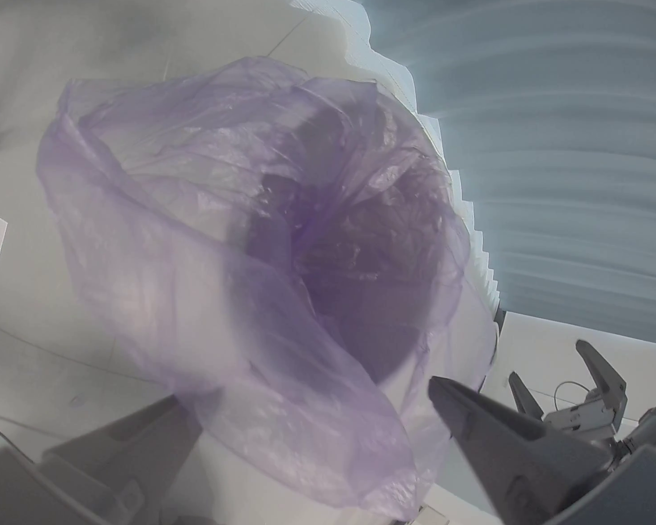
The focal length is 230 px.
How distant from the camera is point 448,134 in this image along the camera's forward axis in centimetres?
61.3

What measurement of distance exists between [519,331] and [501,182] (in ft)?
5.184

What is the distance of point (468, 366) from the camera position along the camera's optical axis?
52.36 inches

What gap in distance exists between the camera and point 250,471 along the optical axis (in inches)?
14.78

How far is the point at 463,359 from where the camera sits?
1.205 meters

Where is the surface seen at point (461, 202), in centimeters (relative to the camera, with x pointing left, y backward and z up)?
(-52.4, -82.4, 23.8)

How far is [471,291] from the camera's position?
105.4cm

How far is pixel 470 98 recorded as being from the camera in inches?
16.83

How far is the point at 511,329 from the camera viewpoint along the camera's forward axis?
1599mm

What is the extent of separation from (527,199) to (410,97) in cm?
51.1

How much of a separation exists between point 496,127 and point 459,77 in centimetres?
18.3

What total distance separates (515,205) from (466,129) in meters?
0.381

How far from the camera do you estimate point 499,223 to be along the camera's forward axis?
0.839 metres

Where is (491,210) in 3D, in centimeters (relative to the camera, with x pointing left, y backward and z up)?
(-66.7, -82.1, 21.3)

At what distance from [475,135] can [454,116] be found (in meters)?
0.084

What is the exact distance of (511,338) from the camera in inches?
62.06

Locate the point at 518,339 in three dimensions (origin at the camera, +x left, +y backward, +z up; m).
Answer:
(-1.576, -1.530, -0.617)
